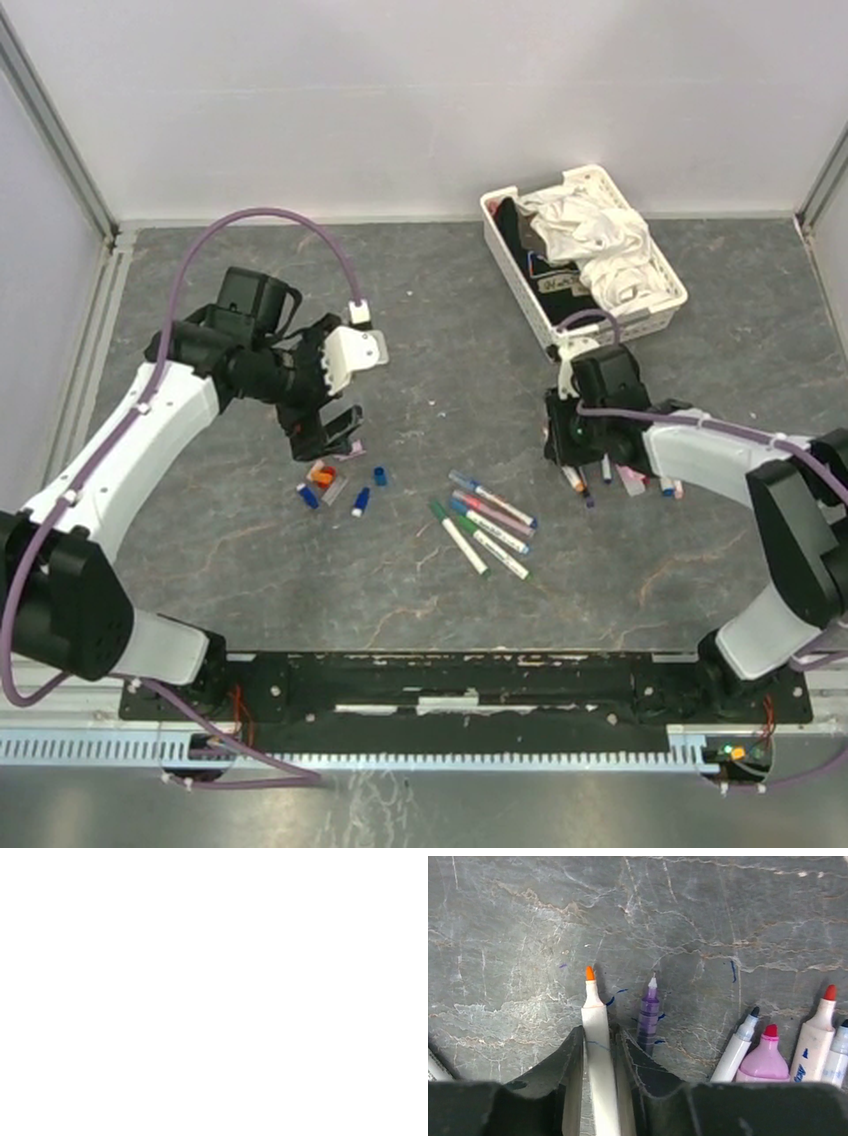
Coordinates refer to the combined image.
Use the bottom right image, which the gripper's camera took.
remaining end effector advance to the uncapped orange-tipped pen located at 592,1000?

8 millimetres.

